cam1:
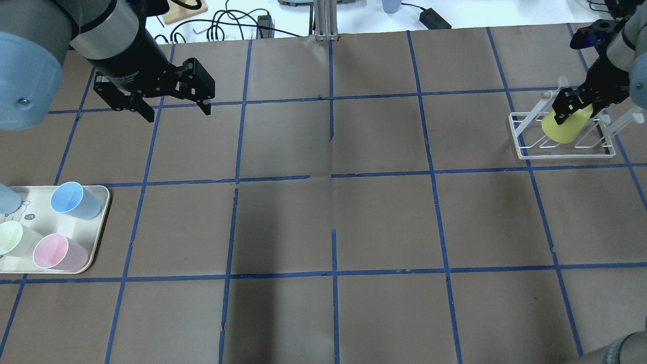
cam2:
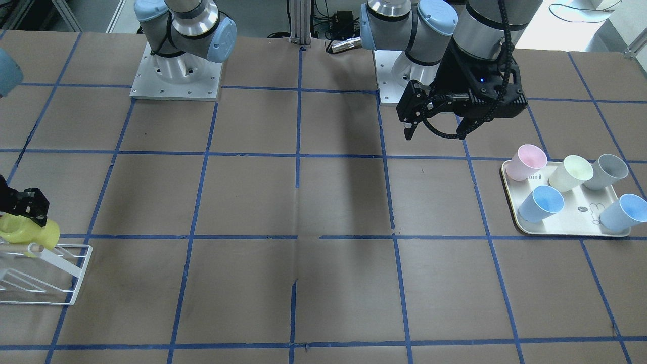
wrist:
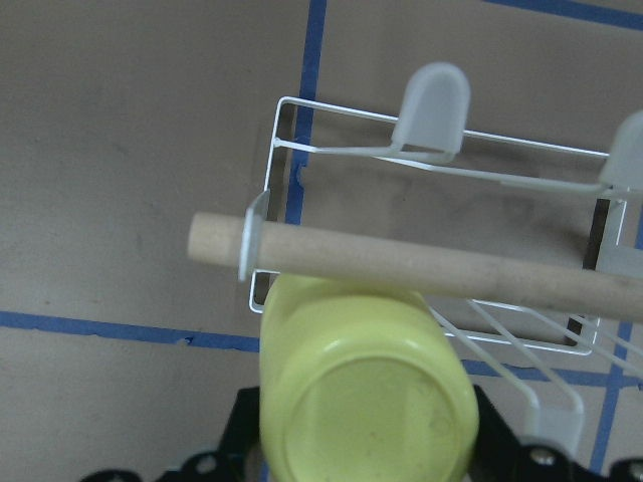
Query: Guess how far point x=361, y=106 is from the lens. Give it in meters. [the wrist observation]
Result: 0.287
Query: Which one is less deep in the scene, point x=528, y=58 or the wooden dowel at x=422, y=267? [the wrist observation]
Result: wooden dowel at x=422, y=267
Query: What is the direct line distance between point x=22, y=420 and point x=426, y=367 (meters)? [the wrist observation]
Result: 0.292
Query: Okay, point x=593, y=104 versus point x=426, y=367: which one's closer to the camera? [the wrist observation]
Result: point x=426, y=367
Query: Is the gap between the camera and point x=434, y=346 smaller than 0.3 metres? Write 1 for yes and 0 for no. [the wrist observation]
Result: 1
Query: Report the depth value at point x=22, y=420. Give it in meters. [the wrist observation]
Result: 0.299
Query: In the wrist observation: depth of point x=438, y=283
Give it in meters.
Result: 0.128
